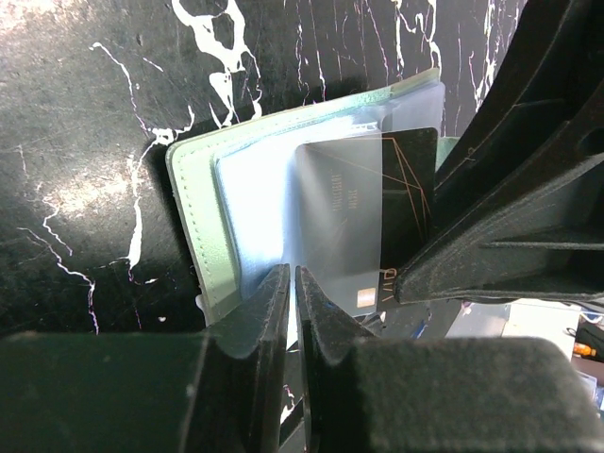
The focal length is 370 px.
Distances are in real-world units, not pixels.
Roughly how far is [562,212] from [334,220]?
0.265 ft

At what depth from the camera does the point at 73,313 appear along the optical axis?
97mm

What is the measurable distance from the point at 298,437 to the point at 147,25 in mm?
206

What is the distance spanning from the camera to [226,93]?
0.122m

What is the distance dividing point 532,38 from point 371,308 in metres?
0.119

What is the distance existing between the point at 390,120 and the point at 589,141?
82 millimetres

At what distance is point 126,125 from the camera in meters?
0.099

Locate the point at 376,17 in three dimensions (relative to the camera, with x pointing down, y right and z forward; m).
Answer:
(-0.106, 0.040, 0.182)

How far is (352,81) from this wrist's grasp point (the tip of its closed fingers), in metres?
0.097

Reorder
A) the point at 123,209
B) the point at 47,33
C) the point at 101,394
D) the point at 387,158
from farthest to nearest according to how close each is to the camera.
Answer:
1. the point at 387,158
2. the point at 123,209
3. the point at 47,33
4. the point at 101,394

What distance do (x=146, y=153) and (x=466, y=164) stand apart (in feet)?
0.385

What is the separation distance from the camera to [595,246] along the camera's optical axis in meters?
0.126

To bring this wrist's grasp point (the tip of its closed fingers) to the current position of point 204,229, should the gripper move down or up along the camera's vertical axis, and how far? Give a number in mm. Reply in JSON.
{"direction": "up", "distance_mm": 18}

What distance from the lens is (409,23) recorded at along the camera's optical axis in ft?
0.688

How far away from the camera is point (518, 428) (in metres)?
0.029

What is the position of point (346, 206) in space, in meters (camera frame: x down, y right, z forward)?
(-0.009, 0.019, 0.138)

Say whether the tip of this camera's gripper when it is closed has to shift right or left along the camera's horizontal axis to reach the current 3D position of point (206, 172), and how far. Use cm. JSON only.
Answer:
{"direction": "left", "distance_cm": 2.6}

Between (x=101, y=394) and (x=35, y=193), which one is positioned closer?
(x=101, y=394)

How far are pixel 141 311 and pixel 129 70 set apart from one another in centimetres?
6.9

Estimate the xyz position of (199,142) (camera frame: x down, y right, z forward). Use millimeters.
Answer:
(-26, -29, 112)

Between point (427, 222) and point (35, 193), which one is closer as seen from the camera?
point (35, 193)

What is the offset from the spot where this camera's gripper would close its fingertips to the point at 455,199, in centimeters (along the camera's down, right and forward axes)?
(-3.0, 6.7, 0.1)

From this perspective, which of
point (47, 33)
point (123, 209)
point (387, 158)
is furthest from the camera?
point (387, 158)

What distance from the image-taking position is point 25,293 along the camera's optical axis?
8.7 centimetres

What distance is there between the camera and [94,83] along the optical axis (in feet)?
0.298

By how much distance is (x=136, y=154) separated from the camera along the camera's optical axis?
0.102 m

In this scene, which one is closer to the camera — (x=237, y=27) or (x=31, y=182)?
(x=31, y=182)
